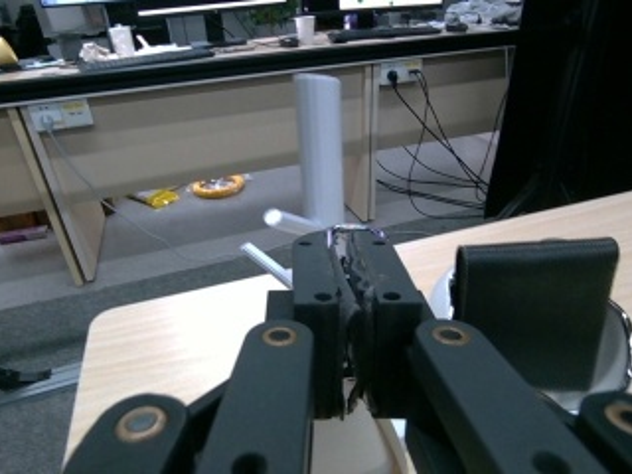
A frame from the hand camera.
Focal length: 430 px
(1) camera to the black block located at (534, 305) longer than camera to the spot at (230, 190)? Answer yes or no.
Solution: No.
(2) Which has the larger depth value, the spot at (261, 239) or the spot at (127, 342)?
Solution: The spot at (261, 239), it's more distant.
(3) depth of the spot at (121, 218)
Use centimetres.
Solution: Depth: 212 cm.
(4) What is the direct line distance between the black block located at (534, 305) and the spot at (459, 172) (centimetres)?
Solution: Close to 191 cm.
